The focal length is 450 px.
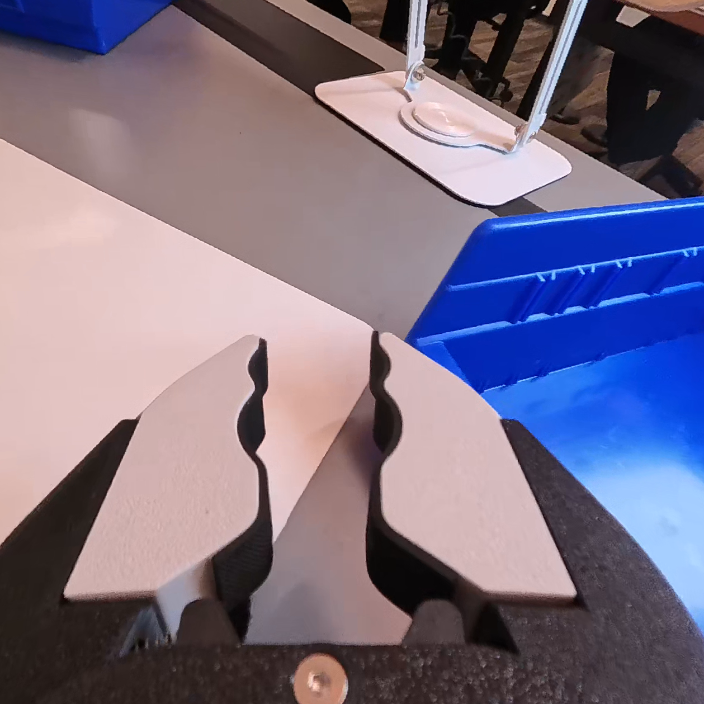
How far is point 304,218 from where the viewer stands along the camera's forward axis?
0.316m

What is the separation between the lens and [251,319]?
0.244 metres

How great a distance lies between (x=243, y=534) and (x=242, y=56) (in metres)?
0.536

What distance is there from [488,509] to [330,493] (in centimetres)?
12.5

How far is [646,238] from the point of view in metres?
0.207

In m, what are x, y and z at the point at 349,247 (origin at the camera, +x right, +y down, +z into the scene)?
(-0.004, -0.070, 0.307)

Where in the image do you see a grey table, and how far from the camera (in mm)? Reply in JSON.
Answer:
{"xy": [190, 93], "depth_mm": 399}

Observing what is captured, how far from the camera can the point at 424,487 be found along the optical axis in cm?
7.8

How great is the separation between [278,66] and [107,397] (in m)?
0.426

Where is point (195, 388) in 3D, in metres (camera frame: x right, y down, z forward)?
(-0.036, 0.008, 0.100)

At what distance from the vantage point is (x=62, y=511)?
0.229 ft

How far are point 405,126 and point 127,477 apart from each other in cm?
43.9

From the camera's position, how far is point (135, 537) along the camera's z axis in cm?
6.6

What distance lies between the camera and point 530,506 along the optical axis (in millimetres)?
76

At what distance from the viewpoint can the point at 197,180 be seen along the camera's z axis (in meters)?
0.318

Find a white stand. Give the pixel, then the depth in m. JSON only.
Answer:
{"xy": [452, 133], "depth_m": 0.430}
